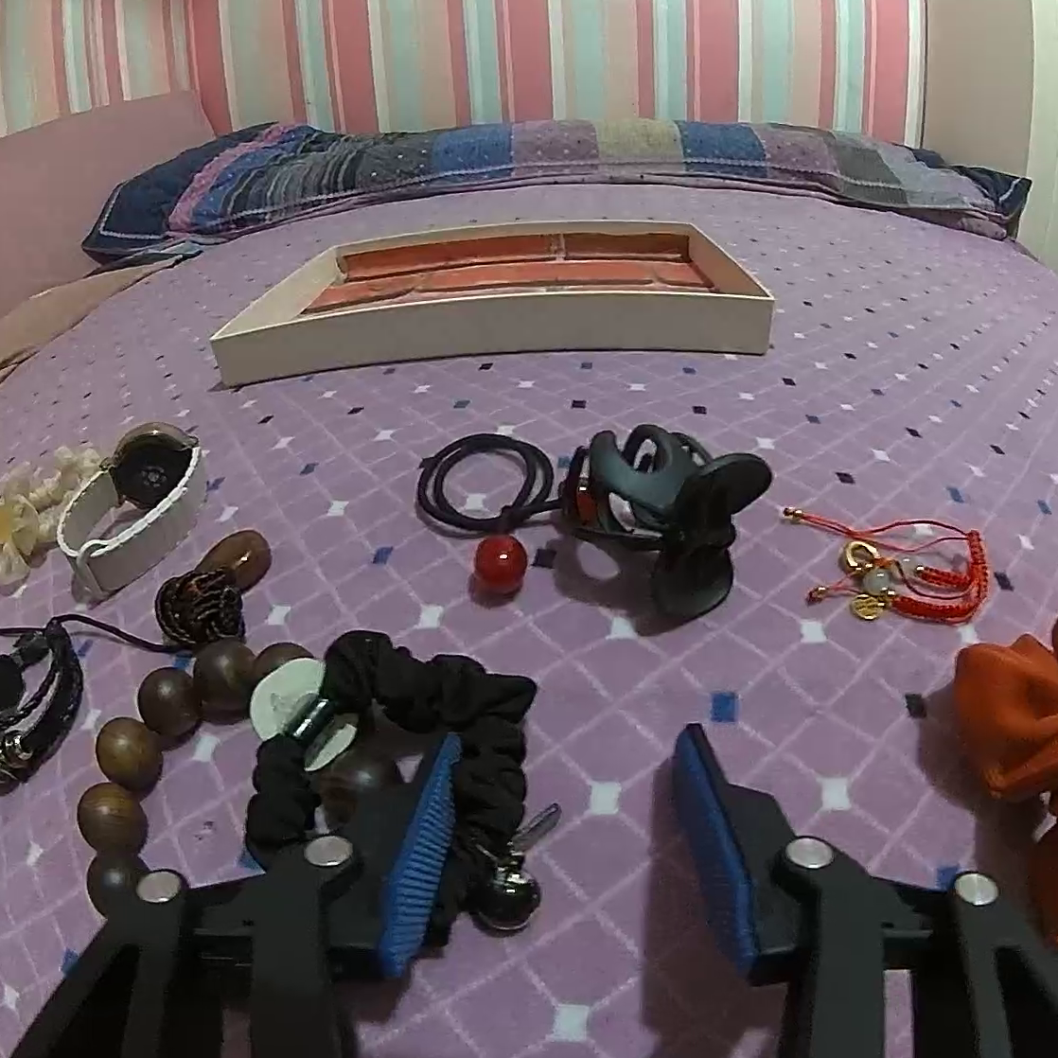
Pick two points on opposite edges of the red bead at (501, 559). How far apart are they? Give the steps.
Real size ≈ 1.7 cm
Endpoints: (501, 535), (501, 595)
Size in pixels = 595 - 535 = 60 px
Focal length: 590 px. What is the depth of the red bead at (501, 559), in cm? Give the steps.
Distance = focal length · real size / size in pixels = 590 · 1.7 / 60 = 16.7 cm
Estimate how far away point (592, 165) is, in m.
0.88
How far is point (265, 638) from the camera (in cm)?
16.2
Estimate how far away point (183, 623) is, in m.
0.15
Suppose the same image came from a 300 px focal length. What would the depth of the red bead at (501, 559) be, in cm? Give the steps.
Distance = focal length · real size / size in pixels = 300 · 1.7 / 60 = 8.5 cm
